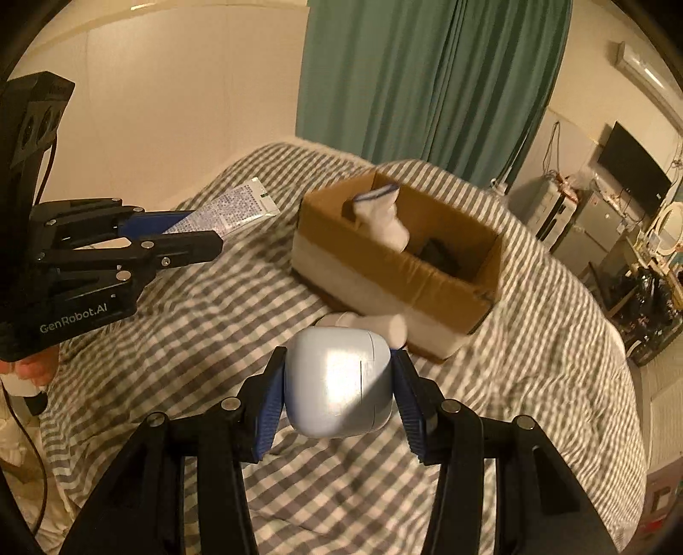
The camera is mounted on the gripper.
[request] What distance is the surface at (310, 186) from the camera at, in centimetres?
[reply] 54.2 centimetres
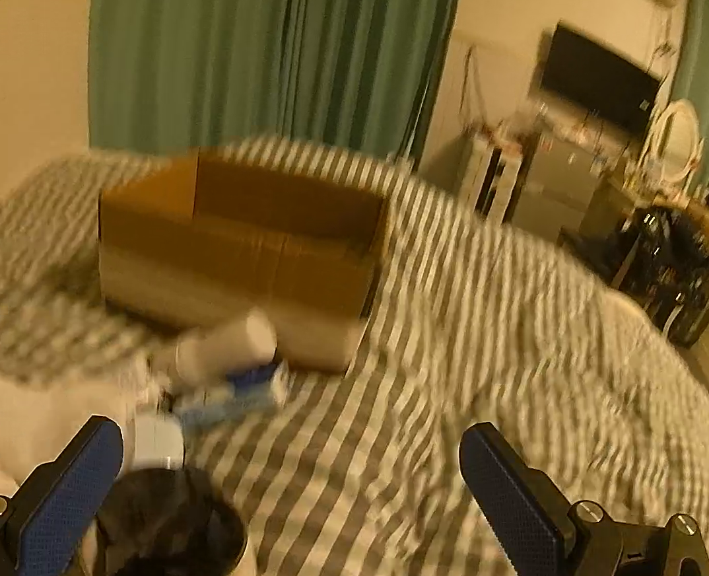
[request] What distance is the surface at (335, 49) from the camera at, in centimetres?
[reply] 208.0 centimetres
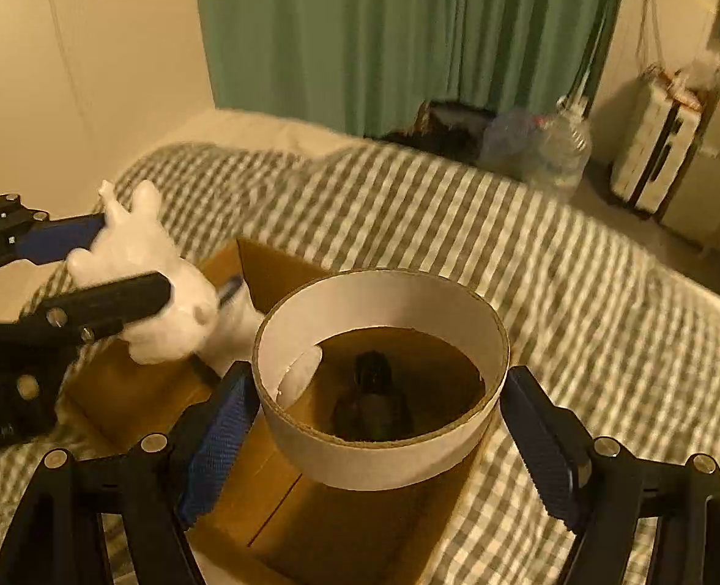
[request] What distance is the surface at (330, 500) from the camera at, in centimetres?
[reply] 23.9 centimetres
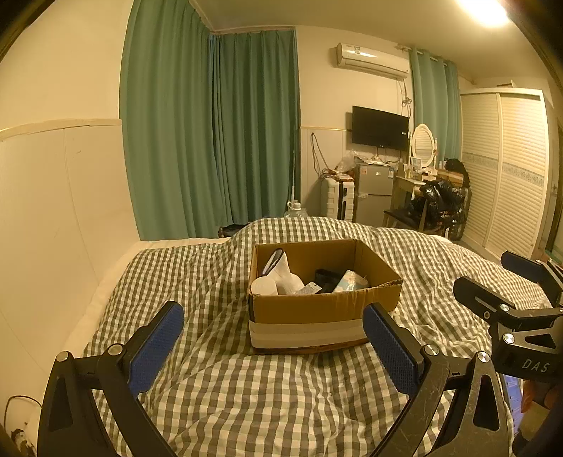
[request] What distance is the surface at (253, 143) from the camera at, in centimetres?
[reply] 222.3 centimetres
